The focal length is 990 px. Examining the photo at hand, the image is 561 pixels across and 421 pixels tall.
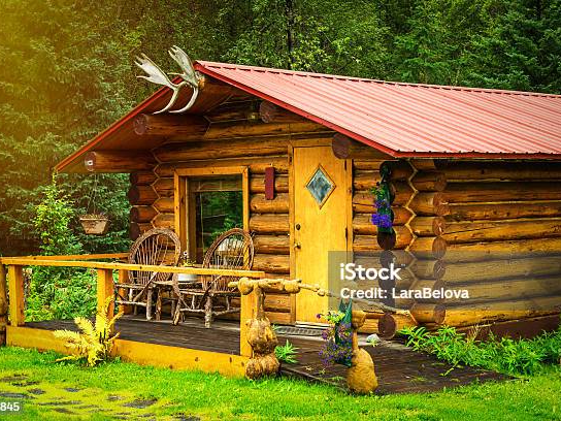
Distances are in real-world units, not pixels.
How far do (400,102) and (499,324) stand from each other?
356 cm

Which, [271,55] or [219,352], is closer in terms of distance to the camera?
[219,352]

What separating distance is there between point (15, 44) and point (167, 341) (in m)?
14.9

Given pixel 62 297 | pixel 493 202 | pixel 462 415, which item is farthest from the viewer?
pixel 62 297

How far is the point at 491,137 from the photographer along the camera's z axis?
1296 centimetres

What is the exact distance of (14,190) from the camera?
23722 mm

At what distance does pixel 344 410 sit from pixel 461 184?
4.33 m

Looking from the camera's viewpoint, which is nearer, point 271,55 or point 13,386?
point 13,386

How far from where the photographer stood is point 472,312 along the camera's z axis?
12375mm

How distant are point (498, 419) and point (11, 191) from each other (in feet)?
56.4

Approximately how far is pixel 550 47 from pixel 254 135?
41.6ft

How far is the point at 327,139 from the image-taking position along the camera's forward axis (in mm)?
12725

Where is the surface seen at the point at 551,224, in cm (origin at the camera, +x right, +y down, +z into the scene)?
(381, 20, 1396)

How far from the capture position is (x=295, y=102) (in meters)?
12.1

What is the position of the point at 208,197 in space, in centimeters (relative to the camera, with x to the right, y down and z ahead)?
(-111, -20, 1526)

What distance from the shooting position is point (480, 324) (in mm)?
12516

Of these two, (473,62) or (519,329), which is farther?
(473,62)

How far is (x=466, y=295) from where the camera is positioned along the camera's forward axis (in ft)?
40.5

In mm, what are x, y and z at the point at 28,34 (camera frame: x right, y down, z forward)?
(-6353, -4430, 24879)

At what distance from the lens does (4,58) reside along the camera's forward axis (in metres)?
24.5

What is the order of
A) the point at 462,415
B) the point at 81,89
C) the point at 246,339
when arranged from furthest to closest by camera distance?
the point at 81,89, the point at 246,339, the point at 462,415

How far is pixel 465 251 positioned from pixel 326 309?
1931 mm

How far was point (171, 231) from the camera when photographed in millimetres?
14595
